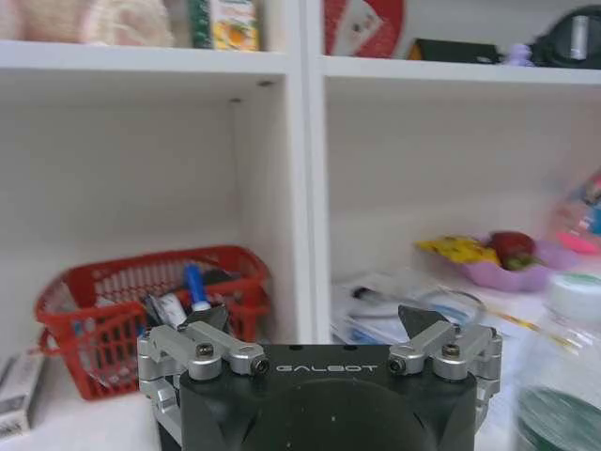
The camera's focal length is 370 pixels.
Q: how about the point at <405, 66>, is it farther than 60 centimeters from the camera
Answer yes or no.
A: No
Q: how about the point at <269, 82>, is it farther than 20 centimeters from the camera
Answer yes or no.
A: Yes
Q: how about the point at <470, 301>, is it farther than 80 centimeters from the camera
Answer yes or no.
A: No
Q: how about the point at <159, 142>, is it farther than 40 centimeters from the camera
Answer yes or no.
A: Yes
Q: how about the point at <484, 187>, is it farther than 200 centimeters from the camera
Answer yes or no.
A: No
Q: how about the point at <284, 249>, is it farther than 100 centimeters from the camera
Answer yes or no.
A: No
